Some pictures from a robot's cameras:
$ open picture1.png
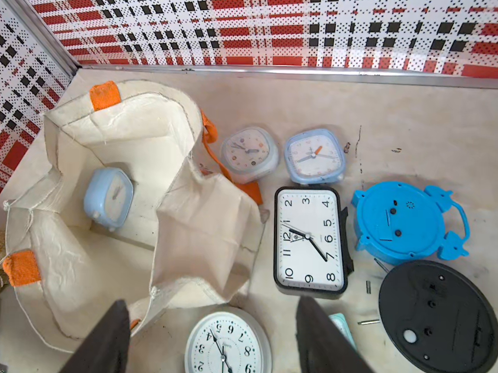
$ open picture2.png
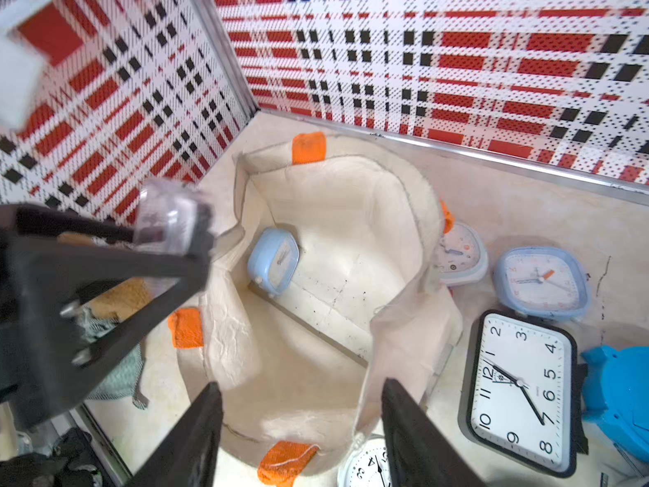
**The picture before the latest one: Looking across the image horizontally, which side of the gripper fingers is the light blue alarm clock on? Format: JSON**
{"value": "left"}

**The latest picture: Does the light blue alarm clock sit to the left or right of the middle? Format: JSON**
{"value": "right"}

